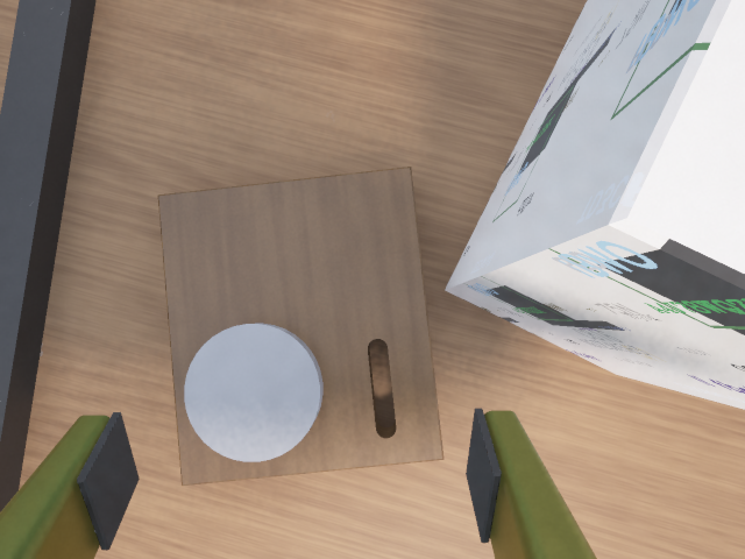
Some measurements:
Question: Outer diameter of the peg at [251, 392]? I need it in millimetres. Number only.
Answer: 35

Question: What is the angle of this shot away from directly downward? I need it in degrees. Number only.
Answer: 4

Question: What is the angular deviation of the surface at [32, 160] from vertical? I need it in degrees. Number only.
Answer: 90

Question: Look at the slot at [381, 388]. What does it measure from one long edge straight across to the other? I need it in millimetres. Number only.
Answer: 5

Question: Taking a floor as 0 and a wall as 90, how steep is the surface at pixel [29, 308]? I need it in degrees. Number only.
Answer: 90

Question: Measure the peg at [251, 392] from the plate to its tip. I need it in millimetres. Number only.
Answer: 6

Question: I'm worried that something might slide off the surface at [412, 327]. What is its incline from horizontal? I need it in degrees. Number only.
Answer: 0

